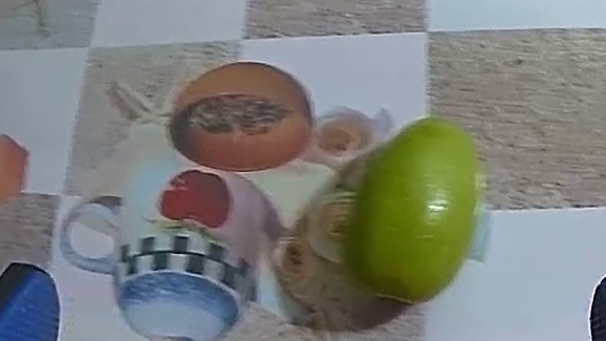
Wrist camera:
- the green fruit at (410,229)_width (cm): 3.5
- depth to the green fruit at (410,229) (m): 0.165
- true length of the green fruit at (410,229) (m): 0.053
